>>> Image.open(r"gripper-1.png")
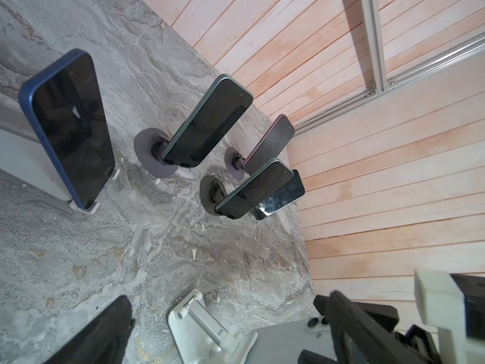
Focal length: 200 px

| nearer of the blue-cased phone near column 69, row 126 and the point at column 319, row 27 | blue-cased phone near column 69, row 126 |
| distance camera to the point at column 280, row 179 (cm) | 37.2 |
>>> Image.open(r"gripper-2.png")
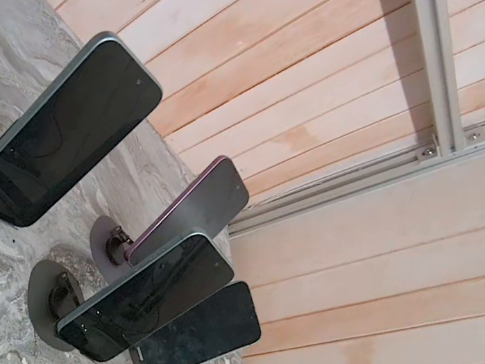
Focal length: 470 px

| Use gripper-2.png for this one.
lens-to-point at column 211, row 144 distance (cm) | 87.9 |
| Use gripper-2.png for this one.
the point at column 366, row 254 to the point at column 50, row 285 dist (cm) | 65.0 |
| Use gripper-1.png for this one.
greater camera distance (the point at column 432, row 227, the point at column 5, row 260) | point at column 432, row 227 |
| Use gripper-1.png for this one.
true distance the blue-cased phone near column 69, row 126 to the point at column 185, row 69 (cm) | 37.7 |
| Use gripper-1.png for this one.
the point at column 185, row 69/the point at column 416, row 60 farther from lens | point at column 416, row 60 |
